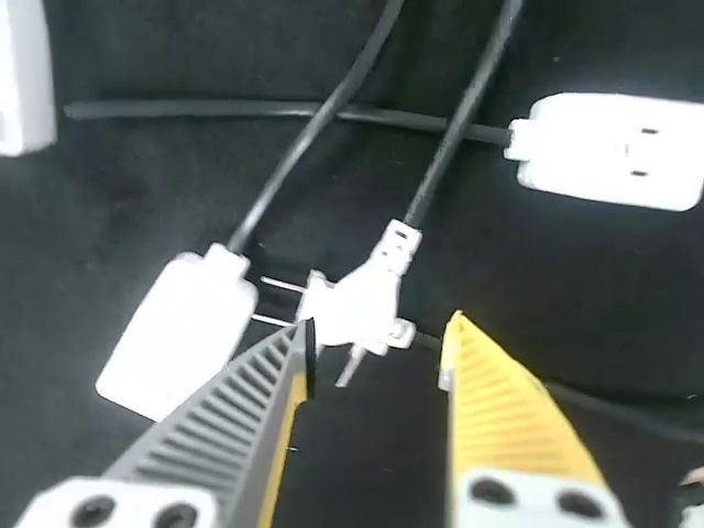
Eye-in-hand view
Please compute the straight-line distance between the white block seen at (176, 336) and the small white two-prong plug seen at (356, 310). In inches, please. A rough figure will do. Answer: About 2 inches.
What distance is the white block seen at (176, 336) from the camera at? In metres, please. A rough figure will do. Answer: About 0.15 metres.
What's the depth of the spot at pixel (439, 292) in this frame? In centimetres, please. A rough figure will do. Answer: About 17 centimetres.
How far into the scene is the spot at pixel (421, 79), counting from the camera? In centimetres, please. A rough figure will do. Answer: About 15 centimetres.
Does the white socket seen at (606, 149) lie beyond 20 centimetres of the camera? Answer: No.
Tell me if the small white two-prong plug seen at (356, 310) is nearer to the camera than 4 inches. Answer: No.
